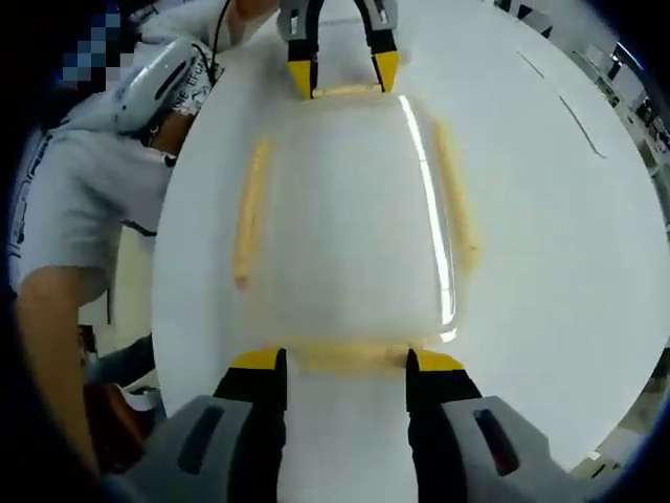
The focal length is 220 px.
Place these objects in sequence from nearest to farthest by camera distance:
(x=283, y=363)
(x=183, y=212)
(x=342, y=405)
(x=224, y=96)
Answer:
1. (x=283, y=363)
2. (x=342, y=405)
3. (x=183, y=212)
4. (x=224, y=96)

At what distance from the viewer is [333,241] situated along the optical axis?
0.461 ft

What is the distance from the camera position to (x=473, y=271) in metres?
0.126

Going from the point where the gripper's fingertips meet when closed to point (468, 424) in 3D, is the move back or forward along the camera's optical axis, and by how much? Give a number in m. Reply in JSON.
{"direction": "back", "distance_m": 0.084}

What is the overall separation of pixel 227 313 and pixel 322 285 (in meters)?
0.075

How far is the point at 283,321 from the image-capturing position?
13.3 centimetres

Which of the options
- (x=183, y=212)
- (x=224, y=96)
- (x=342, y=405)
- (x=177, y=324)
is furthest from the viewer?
(x=224, y=96)

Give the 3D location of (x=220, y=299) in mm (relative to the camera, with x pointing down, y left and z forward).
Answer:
(32, 94, 141)

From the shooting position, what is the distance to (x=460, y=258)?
129mm

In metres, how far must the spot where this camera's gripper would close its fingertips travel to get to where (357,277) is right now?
0.043

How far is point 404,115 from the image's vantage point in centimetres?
15.9

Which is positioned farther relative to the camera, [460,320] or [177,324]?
[177,324]

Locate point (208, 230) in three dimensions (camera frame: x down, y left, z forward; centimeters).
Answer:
(-2.1, 11.4, 15.5)

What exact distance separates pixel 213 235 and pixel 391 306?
0.144 m

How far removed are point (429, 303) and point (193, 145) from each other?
28.6 cm

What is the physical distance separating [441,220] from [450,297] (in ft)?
0.164

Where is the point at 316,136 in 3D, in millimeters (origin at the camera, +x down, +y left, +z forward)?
(-98, 26, 163)

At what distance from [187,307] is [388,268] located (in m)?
0.160

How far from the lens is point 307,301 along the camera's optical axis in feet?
0.440

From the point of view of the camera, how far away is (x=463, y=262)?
0.128 m

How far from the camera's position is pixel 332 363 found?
0.124 m

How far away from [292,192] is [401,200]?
77 mm

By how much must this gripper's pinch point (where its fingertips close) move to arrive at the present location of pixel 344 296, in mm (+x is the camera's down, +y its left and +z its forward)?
(-31, 13, 5)

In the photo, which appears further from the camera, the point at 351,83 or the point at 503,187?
the point at 351,83

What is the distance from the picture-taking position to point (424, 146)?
5.91 inches

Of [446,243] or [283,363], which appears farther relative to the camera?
[446,243]

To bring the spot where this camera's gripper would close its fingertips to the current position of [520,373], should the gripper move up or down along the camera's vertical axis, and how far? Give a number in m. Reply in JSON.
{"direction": "down", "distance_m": 0.030}
